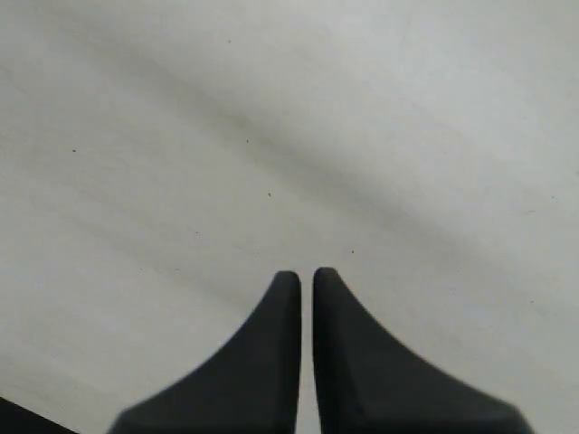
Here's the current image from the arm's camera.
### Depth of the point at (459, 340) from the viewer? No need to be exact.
10 in

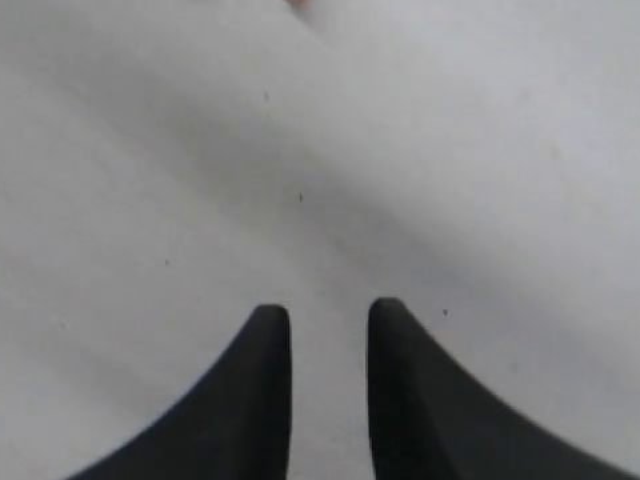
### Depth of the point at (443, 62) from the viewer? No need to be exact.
7 in

